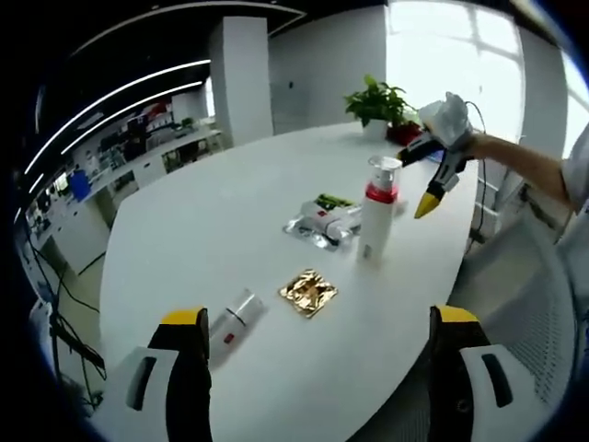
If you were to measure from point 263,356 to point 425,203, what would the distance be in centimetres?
30.9

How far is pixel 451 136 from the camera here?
204mm

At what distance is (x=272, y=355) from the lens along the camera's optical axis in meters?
0.195

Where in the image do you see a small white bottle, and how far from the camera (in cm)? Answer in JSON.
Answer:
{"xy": [236, 322], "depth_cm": 20.5}

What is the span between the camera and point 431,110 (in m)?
0.207

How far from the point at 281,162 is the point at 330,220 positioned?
453 millimetres

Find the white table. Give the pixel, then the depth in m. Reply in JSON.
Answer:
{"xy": [212, 212], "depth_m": 0.454}

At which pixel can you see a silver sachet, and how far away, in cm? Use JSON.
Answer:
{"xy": [308, 232], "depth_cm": 37.4}

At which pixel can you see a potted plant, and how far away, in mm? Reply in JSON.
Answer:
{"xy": [377, 99], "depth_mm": 828}

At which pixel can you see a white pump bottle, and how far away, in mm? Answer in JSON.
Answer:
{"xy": [376, 217], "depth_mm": 246}

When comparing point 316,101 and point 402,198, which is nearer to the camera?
point 402,198

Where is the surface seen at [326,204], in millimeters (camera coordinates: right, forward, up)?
(30, 440, 50)

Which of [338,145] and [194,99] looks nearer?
[338,145]

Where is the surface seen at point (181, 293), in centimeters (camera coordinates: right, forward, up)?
(-22.2, 26.2, -11.2)

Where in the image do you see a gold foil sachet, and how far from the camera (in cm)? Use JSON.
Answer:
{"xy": [309, 293], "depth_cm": 26.6}

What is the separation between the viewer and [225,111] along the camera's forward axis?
2115 millimetres

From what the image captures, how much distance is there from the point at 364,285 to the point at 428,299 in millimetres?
102

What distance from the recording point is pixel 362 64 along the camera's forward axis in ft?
5.810

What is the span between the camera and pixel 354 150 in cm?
81.1

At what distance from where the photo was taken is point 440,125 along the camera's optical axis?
8.07 inches

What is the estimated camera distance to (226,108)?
2.046 m

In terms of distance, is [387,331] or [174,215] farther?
[174,215]

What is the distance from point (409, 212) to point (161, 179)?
3.481 feet
